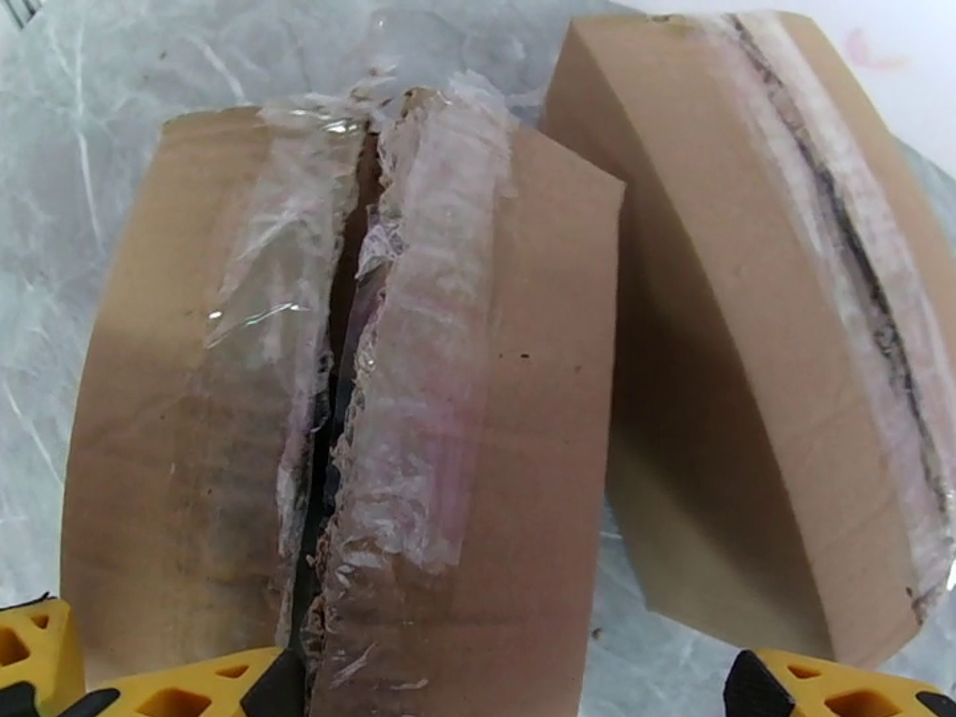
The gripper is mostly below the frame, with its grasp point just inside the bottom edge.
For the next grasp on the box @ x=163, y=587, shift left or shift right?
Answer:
Left for the box @ x=163, y=587.
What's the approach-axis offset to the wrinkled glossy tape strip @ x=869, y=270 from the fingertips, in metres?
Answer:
Roughly 0.096 metres.
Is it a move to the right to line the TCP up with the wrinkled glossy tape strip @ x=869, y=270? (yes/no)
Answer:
yes
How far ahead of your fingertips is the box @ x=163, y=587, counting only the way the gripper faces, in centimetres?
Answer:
Looks like 1.5 centimetres.
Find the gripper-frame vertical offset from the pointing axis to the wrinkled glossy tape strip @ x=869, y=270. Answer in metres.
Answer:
The gripper should go 0.055 metres up.
